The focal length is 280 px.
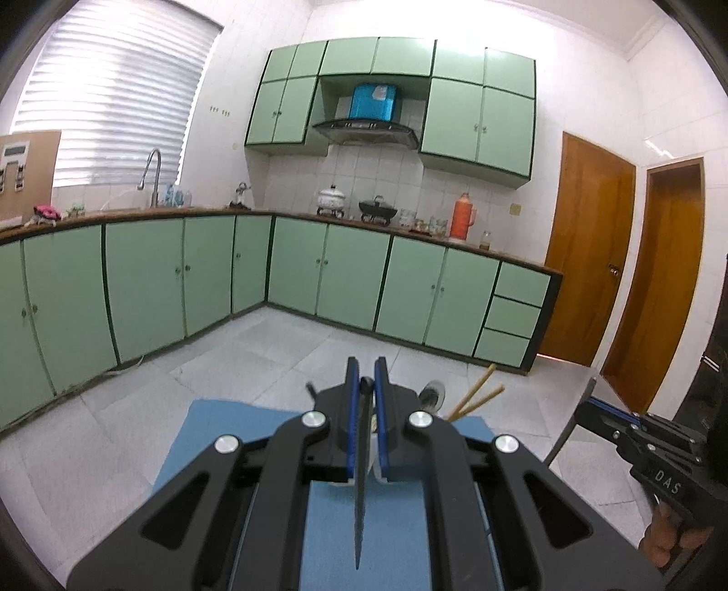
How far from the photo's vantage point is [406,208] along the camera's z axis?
7.450 feet

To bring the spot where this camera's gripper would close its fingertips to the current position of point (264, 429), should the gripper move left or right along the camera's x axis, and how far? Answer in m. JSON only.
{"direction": "left", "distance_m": 0.168}

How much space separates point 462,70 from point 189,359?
2619 millimetres

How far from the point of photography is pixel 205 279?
149.9 centimetres

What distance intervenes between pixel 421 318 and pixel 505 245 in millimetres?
1005

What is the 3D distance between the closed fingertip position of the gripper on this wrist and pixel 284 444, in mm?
67

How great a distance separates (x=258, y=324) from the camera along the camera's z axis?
1.919 metres

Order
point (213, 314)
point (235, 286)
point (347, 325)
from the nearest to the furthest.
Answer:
point (213, 314), point (235, 286), point (347, 325)

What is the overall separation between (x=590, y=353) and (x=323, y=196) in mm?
2884

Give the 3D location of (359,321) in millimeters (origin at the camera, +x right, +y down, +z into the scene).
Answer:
(-46, 162, 2055)

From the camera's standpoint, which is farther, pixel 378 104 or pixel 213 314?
pixel 378 104

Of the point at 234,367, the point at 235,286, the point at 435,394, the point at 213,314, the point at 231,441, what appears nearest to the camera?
the point at 231,441

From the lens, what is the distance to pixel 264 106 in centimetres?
192.5

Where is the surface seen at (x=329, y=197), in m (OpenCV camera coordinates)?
(-0.287, -0.805, 2.093)

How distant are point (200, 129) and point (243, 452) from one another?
235.1 cm

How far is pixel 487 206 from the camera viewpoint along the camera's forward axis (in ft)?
6.816

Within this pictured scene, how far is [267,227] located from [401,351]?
4.485ft

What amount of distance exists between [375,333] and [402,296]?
354mm

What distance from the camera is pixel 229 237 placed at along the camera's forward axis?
162.5 centimetres

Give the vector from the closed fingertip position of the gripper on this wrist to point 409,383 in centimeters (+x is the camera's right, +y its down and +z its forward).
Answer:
(25.1, 45.0, 141.4)

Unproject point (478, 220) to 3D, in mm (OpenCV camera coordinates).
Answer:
(942, -653, 2129)

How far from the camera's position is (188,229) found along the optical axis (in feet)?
4.145

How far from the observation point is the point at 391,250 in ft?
6.061

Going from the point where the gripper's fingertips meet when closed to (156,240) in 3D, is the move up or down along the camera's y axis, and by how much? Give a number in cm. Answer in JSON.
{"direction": "up", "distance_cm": 32.4}

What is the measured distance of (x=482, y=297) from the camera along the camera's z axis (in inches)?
68.48
